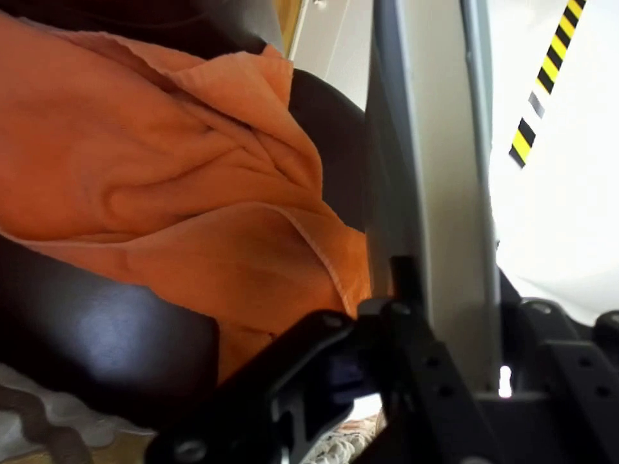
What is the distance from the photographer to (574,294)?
6.652 ft

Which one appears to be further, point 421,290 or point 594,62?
point 594,62

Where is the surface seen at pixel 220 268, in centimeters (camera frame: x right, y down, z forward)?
(-6.5, 2.7, 35.9)

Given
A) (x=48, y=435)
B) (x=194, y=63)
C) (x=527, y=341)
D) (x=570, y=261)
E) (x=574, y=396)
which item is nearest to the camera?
(x=574, y=396)

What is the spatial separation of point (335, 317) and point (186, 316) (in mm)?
276

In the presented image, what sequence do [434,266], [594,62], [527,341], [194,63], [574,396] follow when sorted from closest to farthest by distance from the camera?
[574,396] < [527,341] < [434,266] < [194,63] < [594,62]

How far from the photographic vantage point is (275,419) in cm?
9.3

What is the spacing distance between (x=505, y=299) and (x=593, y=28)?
164.7cm

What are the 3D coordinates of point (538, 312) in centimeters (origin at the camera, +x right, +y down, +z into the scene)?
(6.0, 2.1, 11.9)

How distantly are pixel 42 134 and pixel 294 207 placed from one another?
18.5cm

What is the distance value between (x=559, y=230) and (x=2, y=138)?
1.955 metres

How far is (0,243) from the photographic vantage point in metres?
0.357

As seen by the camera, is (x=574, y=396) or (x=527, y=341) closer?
(x=574, y=396)

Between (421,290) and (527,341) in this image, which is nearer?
(527,341)

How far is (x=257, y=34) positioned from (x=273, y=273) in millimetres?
202

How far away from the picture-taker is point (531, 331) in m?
0.110

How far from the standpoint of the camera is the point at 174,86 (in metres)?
0.342

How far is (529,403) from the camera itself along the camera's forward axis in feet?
0.296

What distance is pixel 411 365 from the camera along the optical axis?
0.094 meters

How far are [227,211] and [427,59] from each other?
23.8 cm

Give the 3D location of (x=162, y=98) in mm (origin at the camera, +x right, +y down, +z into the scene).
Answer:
(-102, -93, 342)

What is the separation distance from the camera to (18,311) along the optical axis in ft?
1.157

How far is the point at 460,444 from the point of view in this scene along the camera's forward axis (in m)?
0.071
